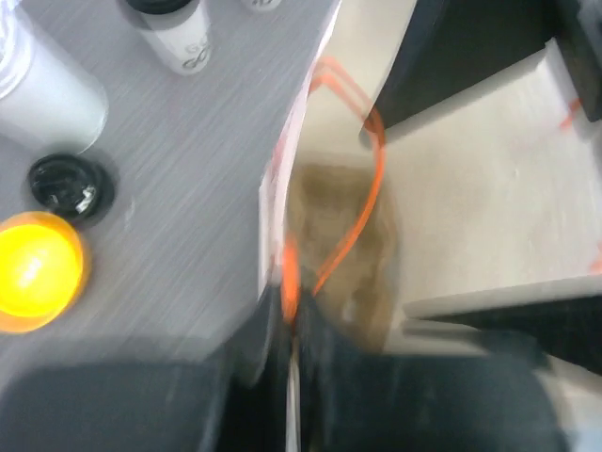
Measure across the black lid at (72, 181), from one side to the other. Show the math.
Actual span ≈ 7.0 cm
Edge pixels: (56, 214), (84, 159)
Span in pixels = √((84 - 56)² + (214 - 159)²) = 62 px
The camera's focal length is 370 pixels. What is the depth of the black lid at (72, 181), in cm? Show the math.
Distance from the camera = focal length · actual span / span in pixels = 370 · 7.0 / 62 = 41.8 cm
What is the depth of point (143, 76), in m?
0.48
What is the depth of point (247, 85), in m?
0.47
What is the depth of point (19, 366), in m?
0.42
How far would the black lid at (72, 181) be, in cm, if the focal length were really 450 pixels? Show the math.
Distance from the camera = focal length · actual span / span in pixels = 450 · 7.0 / 62 = 50.8 cm
